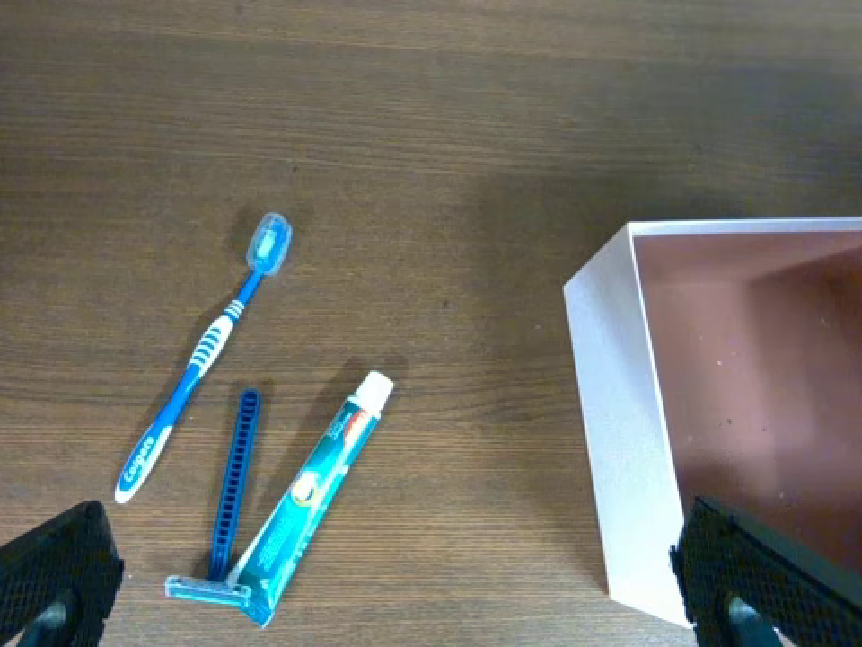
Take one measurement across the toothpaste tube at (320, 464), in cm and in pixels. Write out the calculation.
Real size ≈ 14.0 cm
Edge pixels: (242, 610), (370, 372)
Size in pixels = √((370 − 242)² + (610 − 372)²) = 270 px
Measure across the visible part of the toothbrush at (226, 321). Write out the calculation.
Real size ≈ 18.4 cm
Edge pixels: (124, 502), (285, 219)
Size in pixels = √((285 − 124)² + (502 − 219)²) = 326 px
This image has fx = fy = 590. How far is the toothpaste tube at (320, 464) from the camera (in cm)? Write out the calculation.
Depth = focal length × real size / size in pixels = 590 × 14.0 / 270 = 30.6 cm
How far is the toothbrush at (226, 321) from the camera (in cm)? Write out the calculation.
Depth = focal length × real size / size in pixels = 590 × 18.4 / 326 = 33.3 cm
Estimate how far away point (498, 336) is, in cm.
36.9
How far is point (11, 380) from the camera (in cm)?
33.7
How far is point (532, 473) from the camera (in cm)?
34.5
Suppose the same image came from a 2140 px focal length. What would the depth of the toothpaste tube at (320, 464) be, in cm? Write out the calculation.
Depth = focal length × real size / size in pixels = 2140 × 14.0 / 270 = 111.0 cm
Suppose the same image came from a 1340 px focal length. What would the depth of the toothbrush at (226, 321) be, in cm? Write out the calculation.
Depth = focal length × real size / size in pixels = 1340 × 18.4 / 326 = 75.6 cm
